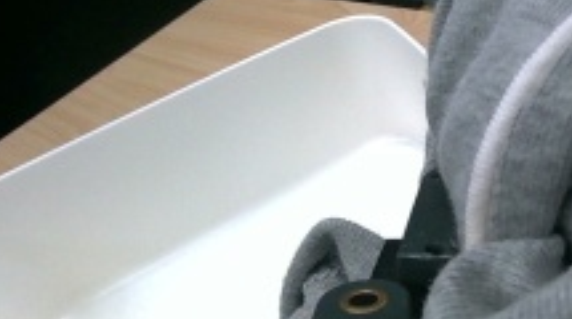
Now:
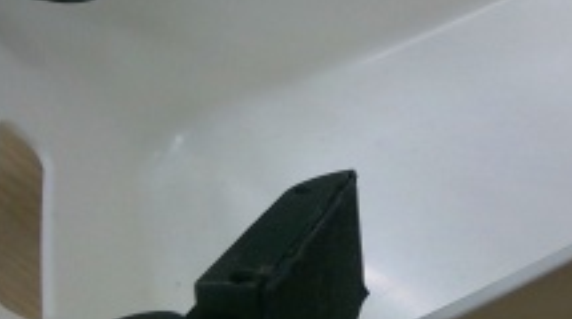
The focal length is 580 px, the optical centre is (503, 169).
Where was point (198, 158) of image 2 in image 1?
out of view
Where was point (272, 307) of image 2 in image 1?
on the gripper
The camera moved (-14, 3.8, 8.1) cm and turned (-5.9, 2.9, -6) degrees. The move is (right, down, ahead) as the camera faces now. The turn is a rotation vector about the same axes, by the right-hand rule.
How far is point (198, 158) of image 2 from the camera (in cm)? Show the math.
Same point in image 1: out of view, so can't triangulate
Depth by eye ≈ 25.2 cm
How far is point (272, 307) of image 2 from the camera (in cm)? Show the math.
Same point in image 1: it moves with the camera, so can't triangulate
Depth by eye ≈ 6.5 cm
